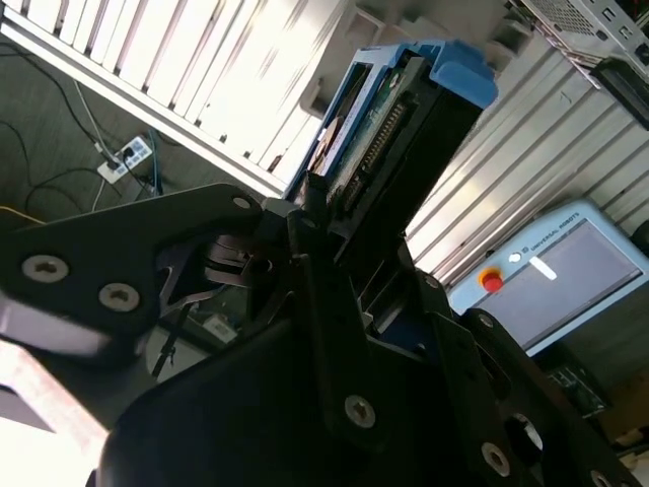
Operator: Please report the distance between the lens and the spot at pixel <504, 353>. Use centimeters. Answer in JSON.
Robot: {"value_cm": 10.8}
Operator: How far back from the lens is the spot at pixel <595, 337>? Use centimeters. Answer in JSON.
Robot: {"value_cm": 186.7}
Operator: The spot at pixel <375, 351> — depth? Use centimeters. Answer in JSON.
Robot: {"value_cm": 8.8}
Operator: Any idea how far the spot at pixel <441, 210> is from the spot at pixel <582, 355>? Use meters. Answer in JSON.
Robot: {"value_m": 1.803}
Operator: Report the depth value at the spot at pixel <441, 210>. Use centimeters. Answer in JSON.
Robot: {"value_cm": 61.8}
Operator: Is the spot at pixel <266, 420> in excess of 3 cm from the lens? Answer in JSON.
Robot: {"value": true}
